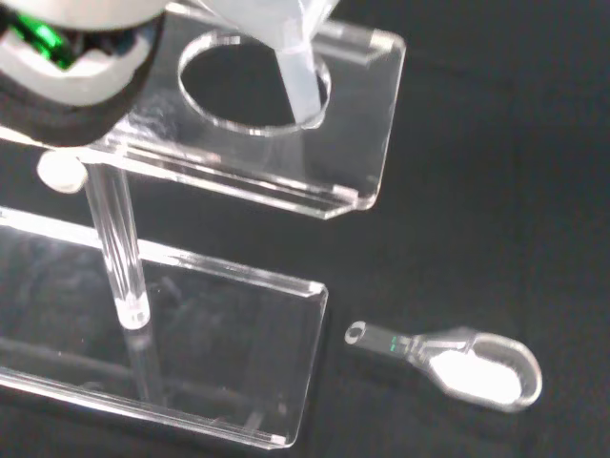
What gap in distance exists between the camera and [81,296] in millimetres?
322

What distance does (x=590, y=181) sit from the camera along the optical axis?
42.8 centimetres

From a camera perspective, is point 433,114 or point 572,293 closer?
point 572,293

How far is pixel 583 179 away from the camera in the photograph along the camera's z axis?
42.8 centimetres

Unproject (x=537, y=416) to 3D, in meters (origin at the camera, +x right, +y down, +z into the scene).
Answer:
(0.124, 0.101, 0.317)

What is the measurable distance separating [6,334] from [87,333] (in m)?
0.040

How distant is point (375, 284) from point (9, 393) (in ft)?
0.667

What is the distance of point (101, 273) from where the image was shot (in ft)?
1.090

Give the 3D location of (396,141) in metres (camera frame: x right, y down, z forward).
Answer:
(0.065, -0.065, 0.429)

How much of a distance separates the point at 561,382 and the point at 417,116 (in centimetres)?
21.6

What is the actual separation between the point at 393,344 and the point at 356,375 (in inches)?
1.10

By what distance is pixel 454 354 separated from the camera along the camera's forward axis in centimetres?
31.8

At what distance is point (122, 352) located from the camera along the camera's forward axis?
307 mm

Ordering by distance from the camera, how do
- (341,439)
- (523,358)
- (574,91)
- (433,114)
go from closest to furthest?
1. (341,439)
2. (523,358)
3. (433,114)
4. (574,91)

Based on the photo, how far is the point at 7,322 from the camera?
0.308 m

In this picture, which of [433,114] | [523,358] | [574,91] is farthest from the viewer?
[574,91]

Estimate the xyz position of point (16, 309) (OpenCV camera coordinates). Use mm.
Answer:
(-155, 42, 313)

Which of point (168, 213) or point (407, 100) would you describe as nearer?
point (168, 213)

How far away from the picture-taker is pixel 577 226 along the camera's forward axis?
40.1 centimetres

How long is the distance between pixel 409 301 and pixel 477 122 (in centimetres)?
17.7

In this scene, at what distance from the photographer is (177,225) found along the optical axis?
36.0cm

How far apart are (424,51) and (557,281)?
23.0cm

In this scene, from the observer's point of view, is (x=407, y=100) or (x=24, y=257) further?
(x=407, y=100)
